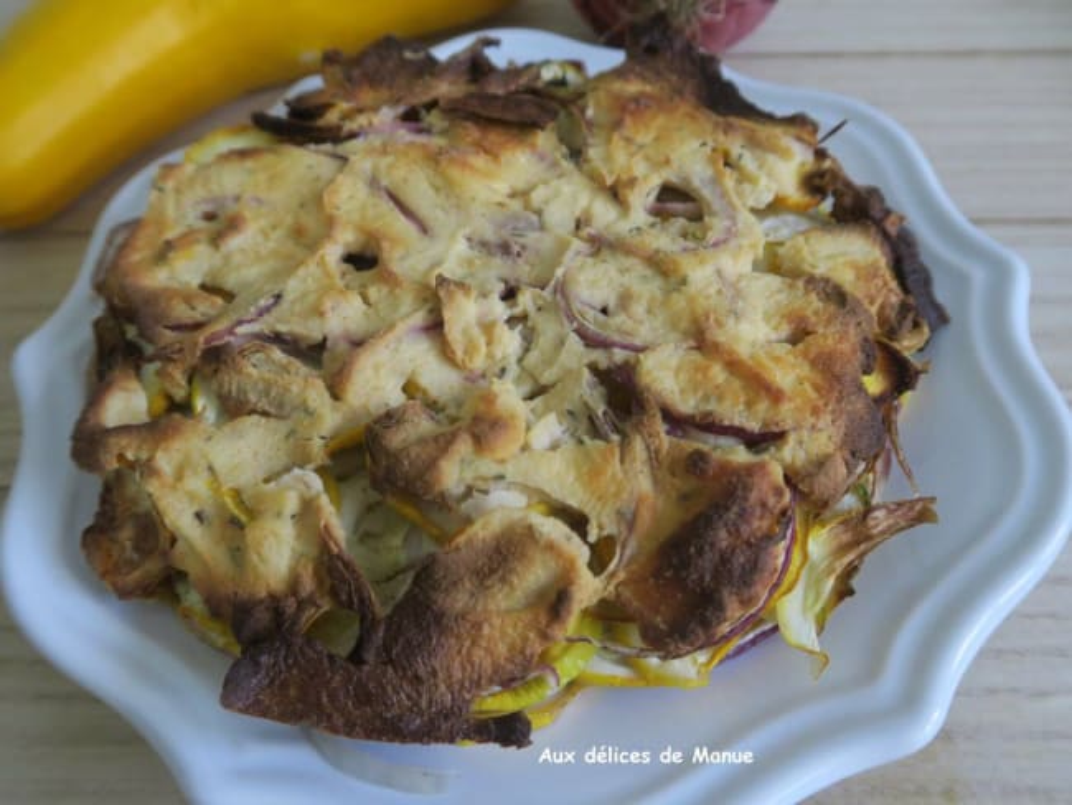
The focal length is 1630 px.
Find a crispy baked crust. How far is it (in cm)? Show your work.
Position in the image: (488, 376)
Opposite edges: (99, 508), (911, 244)
Span in the image = sqrt((911 - 99)^2 + (508 - 244)^2) = 854 px
Real span ≈ 20.5 cm
Distance from the camera = focal length * real span / span in the image = 1630 * 20.5 / 854 = 39.1 cm
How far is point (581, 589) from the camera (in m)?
0.355
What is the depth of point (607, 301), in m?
0.404
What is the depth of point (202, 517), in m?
0.373
